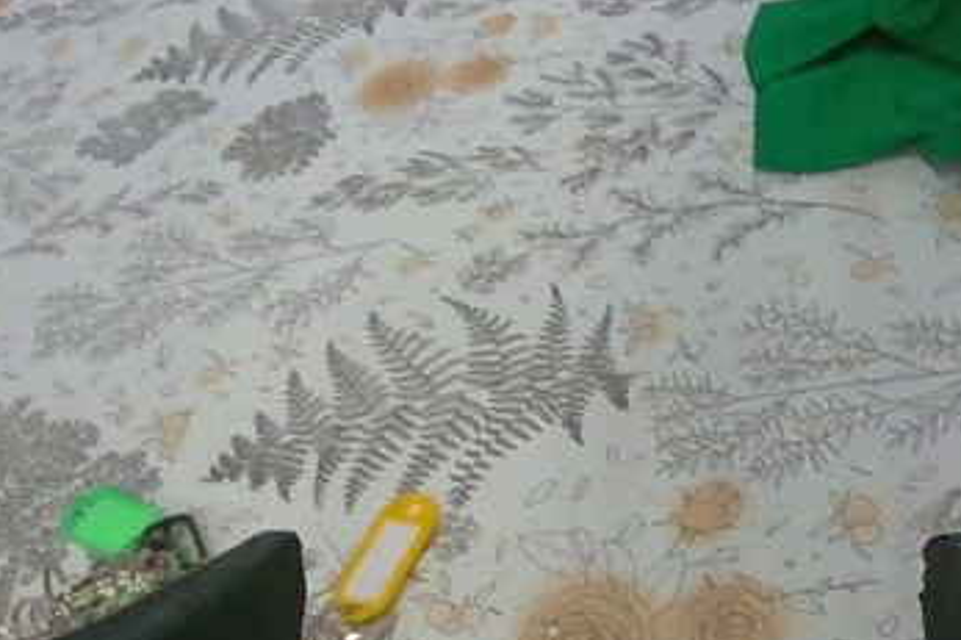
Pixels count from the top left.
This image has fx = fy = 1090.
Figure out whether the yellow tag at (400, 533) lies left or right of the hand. left
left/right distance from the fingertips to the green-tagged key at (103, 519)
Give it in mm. 180 mm left
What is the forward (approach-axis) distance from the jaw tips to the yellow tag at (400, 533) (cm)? 12 cm
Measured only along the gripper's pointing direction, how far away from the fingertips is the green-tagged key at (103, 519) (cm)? 14 cm
